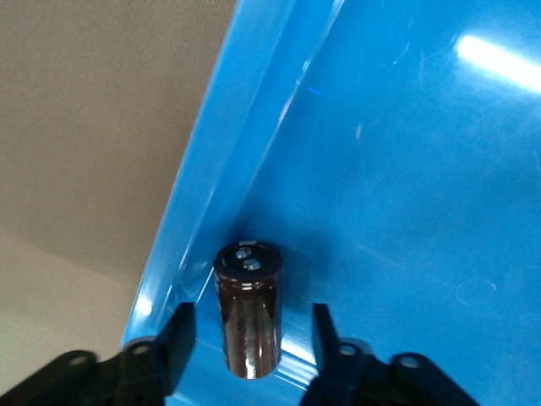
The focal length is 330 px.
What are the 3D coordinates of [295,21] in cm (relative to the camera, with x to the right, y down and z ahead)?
(0.6, -5.2, 9.1)

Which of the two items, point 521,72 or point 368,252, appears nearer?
point 521,72

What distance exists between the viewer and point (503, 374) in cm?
16.5

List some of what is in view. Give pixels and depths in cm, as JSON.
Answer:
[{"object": "dark brown electrolytic capacitor", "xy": [249, 317], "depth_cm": 12.9}]

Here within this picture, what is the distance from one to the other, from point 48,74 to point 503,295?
0.219 m

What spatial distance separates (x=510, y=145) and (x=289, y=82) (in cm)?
8.3

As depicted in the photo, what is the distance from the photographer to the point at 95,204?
0.162m

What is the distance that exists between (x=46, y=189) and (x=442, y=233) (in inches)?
7.39

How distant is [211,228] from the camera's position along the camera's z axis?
0.431 ft

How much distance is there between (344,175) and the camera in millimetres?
131

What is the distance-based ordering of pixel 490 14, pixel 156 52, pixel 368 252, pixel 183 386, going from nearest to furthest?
pixel 490 14, pixel 156 52, pixel 368 252, pixel 183 386

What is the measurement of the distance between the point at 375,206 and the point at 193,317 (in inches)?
3.85

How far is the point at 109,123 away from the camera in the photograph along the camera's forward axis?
142 mm

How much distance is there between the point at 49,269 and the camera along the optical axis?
188mm

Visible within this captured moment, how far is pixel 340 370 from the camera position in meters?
0.102

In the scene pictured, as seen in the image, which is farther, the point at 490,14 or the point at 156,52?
the point at 156,52

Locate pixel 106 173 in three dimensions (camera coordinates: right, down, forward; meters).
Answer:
(-0.078, -0.015, 0.153)

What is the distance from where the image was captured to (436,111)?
116mm
